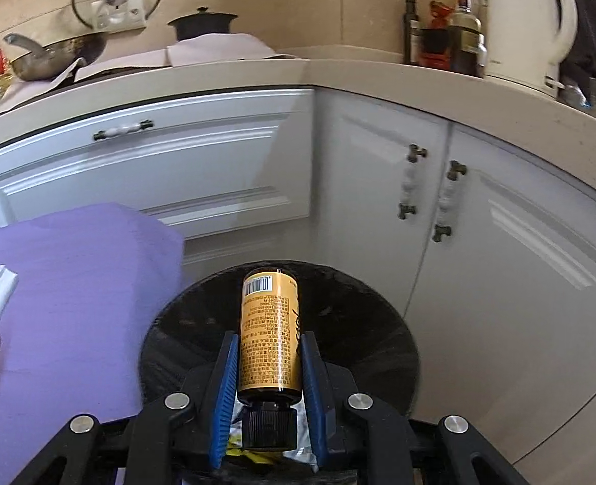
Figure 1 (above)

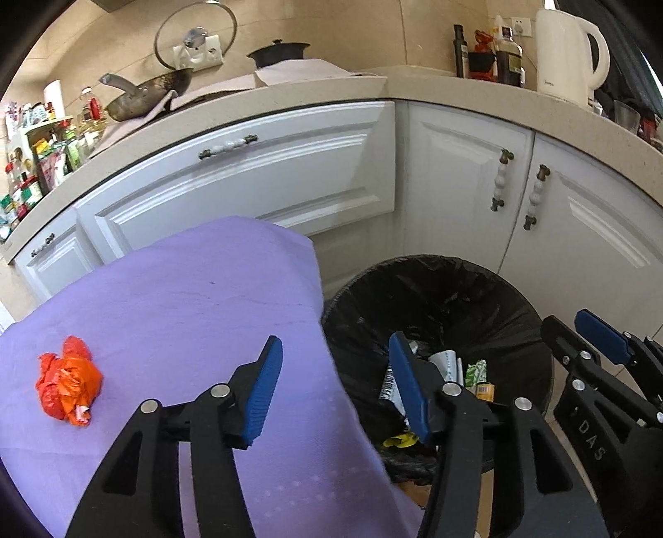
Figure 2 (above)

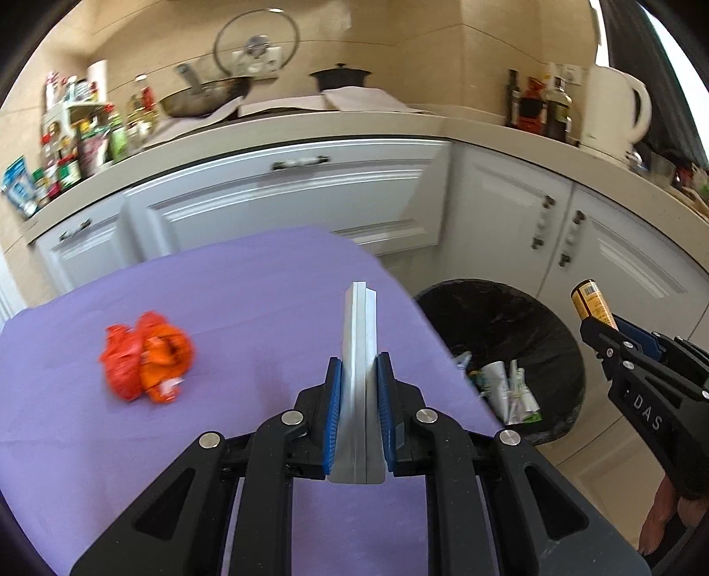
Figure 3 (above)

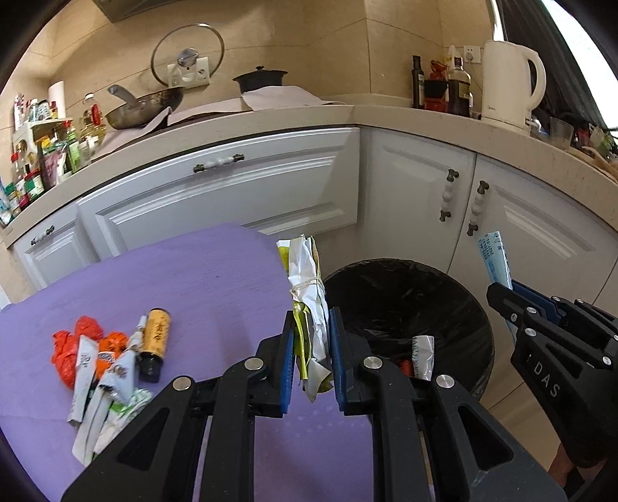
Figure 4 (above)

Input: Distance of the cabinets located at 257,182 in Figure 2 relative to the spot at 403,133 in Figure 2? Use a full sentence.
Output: A string stretched from the spot at 403,133 in Figure 2 to the cabinets located at 257,182 in Figure 2 would measure 14.7 in.
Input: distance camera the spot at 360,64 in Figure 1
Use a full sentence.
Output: The spot at 360,64 in Figure 1 appears at a camera distance of 18.1 in.
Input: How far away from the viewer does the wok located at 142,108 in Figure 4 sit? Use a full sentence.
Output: The range from the camera to the wok located at 142,108 in Figure 4 is 18.1 in.
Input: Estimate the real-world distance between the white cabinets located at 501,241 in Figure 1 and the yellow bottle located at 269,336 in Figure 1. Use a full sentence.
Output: The real-world distance between the white cabinets located at 501,241 in Figure 1 and the yellow bottle located at 269,336 in Figure 1 is approximately 13.4 in.
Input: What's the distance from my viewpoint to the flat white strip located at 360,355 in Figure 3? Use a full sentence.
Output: The distance from the camera to the flat white strip located at 360,355 in Figure 3 comes out to 4.5 in.
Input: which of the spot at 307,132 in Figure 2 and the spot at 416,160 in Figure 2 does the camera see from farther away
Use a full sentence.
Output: Of the spot at 307,132 in Figure 2 and the spot at 416,160 in Figure 2, the camera is farther from the spot at 416,160 in Figure 2.
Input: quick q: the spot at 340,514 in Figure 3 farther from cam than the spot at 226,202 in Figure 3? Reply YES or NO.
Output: NO
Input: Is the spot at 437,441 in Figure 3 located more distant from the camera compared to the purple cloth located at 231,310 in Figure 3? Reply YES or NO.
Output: NO
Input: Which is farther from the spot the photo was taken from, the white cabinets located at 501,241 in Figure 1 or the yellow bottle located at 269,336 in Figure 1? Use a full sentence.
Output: For the white cabinets located at 501,241 in Figure 1 versus the yellow bottle located at 269,336 in Figure 1, the deeper object is the white cabinets.
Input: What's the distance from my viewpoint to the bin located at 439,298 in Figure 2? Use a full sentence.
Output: Looking through the camera, the bin located at 439,298 in Figure 2 is about 13.7 in away.
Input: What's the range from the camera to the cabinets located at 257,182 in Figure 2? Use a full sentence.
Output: The distance from the camera to the cabinets located at 257,182 in Figure 2 is 19.1 in.
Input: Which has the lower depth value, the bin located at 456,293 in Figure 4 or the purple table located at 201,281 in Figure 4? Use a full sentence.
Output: Measured from the camera, the closer of the bin located at 456,293 in Figure 4 and the purple table located at 201,281 in Figure 4 is the purple table.
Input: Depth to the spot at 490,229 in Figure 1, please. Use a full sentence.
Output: The camera is separated from the spot at 490,229 in Figure 1 by 13.4 in.
